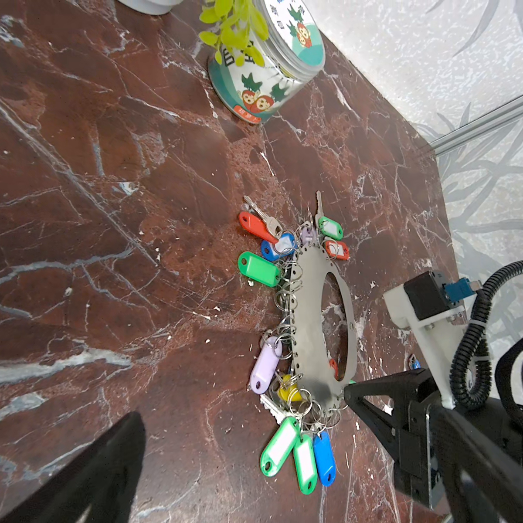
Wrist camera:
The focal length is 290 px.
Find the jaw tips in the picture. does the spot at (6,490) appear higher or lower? lower
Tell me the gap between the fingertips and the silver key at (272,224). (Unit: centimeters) 22.9cm
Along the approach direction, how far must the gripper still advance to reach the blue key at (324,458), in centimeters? 11.2cm
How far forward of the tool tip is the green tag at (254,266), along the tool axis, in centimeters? 18.6cm
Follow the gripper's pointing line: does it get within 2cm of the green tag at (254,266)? no
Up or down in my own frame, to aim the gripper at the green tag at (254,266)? down
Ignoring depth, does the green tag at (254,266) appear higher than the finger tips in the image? yes
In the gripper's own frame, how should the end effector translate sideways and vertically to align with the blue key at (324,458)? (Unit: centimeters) 3.6cm right, 20.1cm down
